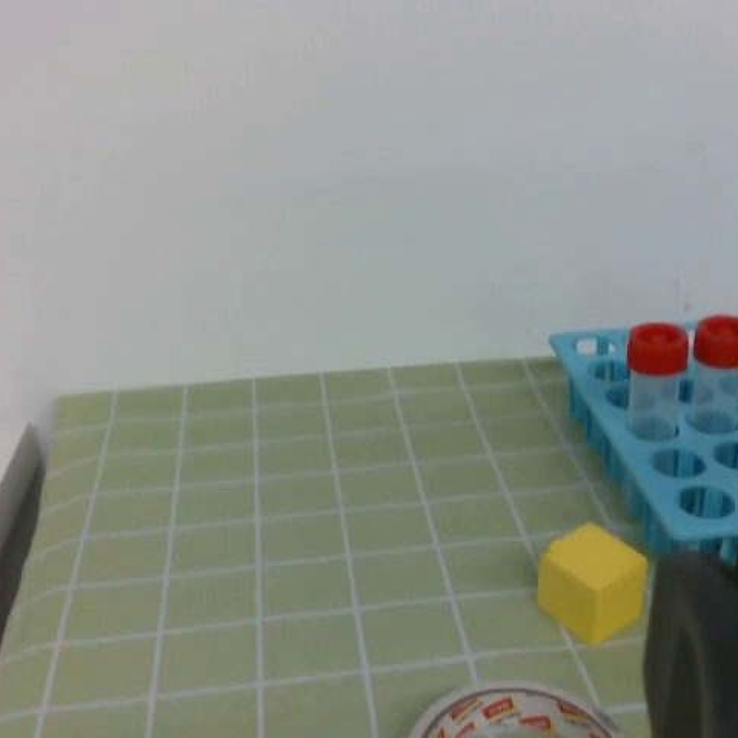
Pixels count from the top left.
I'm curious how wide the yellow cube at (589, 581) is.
Roughly 0.056 meters
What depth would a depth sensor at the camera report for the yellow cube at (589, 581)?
Roughly 0.435 meters
